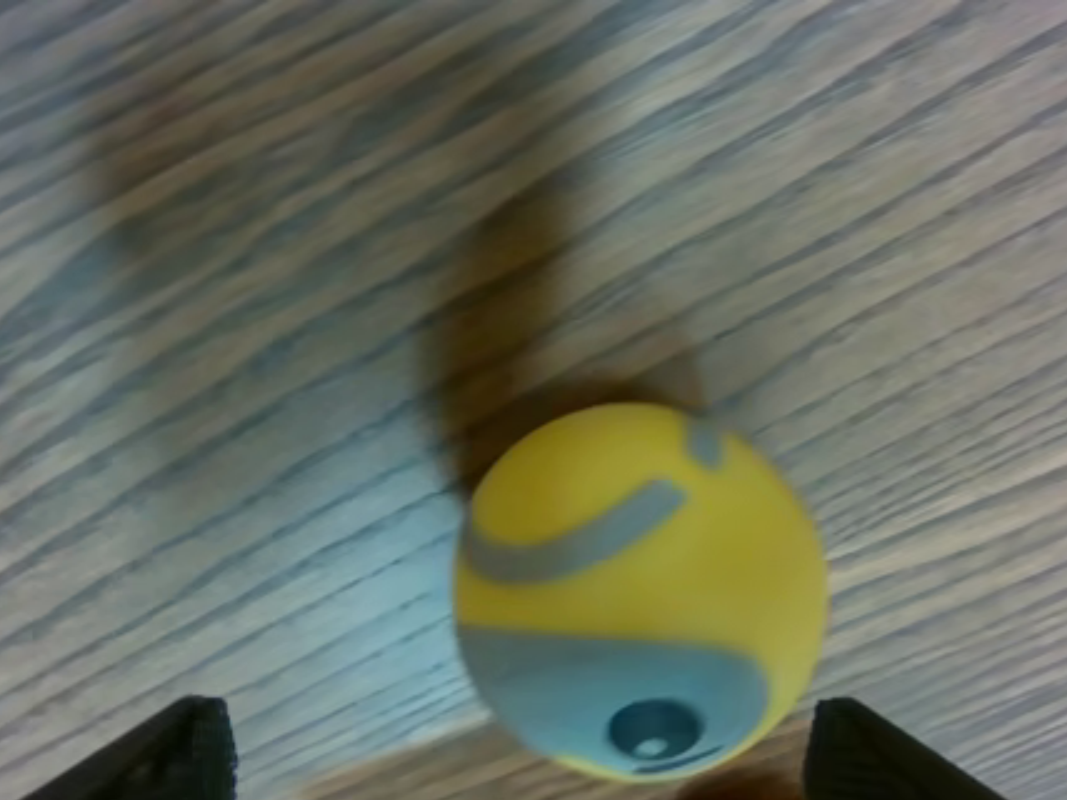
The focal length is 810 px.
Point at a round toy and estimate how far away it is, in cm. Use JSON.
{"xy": [643, 578], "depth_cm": 10.4}
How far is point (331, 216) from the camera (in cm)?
12.6
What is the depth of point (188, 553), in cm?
15.0
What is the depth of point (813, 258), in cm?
14.1
